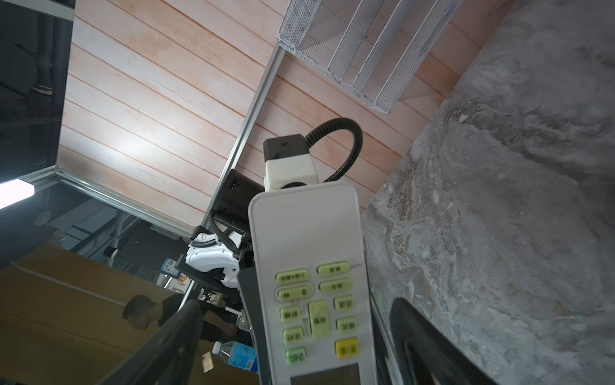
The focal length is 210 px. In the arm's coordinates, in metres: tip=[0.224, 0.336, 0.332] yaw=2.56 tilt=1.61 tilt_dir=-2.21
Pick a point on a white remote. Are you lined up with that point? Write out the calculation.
White remote: pixel (310, 270)
Where the gripper would land if it went straight down: (336, 331)
Error right in the image ≈ 0.017 m, ignoring height (the point only appears left of the landing spot because of the viewpoint)
Error up in the image ≈ 0.007 m
Image right, in the arm's axes = (cos(yaw), sin(yaw)) = (cos(2.56), sin(2.56)) = (-0.836, 0.549)
Image up, in the arm's axes = (-sin(yaw), cos(yaw)) = (-0.549, -0.836)
Move = error right · image right + error up · image up = 0.017 · (-0.836, 0.549) + 0.007 · (-0.549, -0.836) = (-0.018, 0.003) m
Goal = tip + move = (0.224, 0.336) + (-0.018, 0.003) = (0.206, 0.339) m
Distance to move = √((-0.018)² + 0.003²) = 0.018 m
Lined up (within 0.02 m)? 0.018 < 0.02, so yes
